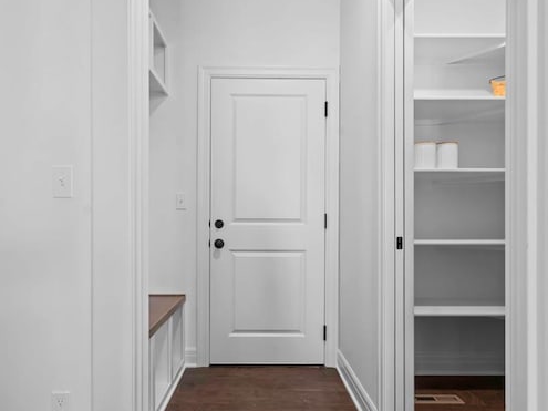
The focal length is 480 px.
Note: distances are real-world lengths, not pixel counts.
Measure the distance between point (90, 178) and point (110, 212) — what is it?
0.46 feet

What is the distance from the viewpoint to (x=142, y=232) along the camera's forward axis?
185cm

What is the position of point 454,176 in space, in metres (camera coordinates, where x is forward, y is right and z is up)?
(2.83, 1.06, 0.17)

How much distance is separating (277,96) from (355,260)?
4.48ft

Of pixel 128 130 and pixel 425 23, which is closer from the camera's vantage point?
pixel 128 130

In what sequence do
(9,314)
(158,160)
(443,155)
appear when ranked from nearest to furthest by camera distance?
(9,314) < (443,155) < (158,160)

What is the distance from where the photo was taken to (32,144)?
1.71 m

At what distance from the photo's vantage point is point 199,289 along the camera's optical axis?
338cm

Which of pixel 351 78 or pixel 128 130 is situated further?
pixel 351 78

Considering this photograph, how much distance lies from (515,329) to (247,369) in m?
2.58

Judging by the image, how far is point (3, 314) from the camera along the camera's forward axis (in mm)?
1695

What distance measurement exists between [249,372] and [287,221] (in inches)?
42.9

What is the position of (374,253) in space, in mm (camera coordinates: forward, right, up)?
(2327, 491, -233)

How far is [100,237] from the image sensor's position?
5.68 ft

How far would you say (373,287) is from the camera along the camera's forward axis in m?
2.34

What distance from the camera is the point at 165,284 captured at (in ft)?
11.1

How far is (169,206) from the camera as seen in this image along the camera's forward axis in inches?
135

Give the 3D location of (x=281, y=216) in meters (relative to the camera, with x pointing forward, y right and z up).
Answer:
(3.45, 0.06, -0.08)

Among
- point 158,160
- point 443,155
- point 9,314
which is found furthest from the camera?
point 158,160

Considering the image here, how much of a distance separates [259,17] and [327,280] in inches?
77.4

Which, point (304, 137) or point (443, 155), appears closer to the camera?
point (443, 155)

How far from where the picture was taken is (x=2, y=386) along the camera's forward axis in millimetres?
1692

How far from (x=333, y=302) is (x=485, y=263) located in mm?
1043
